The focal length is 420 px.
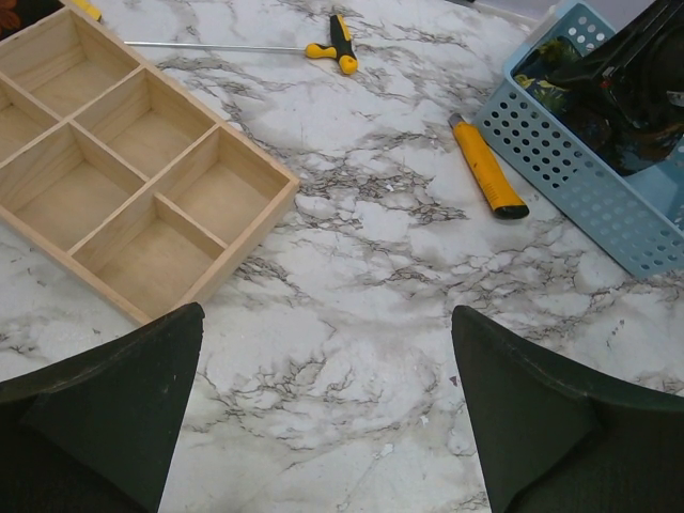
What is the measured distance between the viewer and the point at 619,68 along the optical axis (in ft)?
1.223

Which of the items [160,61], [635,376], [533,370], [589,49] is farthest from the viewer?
[589,49]

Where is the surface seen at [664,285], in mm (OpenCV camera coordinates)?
(383, 29, 497)

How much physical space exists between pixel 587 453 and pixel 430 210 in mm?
379

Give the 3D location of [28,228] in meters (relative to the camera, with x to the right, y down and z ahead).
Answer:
(-0.206, -0.022, 0.268)

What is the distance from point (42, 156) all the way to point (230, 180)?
138mm

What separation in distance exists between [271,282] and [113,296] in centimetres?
12.5

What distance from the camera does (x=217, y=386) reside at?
0.318 metres

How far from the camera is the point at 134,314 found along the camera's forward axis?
0.883 ft

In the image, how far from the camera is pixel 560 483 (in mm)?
75

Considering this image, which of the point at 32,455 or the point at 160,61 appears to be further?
the point at 160,61

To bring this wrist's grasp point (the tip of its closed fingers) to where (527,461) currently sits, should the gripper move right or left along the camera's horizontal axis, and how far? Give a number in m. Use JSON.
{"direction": "right", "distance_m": 0.045}

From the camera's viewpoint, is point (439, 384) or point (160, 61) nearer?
point (439, 384)

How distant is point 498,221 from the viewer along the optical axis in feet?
1.493

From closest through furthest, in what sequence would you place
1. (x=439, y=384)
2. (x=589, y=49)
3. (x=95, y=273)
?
1. (x=95, y=273)
2. (x=439, y=384)
3. (x=589, y=49)

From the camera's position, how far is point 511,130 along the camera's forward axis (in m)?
0.452

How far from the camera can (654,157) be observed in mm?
484

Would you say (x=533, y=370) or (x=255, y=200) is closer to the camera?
(x=533, y=370)

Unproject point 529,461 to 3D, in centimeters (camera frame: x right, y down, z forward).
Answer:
(3.9, 4.2, 8.8)

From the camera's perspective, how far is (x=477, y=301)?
0.412m

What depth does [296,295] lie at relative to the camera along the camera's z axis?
1.185 ft

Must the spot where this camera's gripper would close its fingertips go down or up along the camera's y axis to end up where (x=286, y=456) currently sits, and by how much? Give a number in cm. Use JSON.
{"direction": "down", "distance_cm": 12.9}

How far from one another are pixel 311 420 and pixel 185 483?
9.9 cm

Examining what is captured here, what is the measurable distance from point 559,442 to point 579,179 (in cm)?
43.6

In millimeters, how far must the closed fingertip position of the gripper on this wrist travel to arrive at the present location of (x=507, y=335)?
62

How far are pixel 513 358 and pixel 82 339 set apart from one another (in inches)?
12.25

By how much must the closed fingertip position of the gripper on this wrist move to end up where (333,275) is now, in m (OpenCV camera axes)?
(-0.004, -0.007, 0.228)
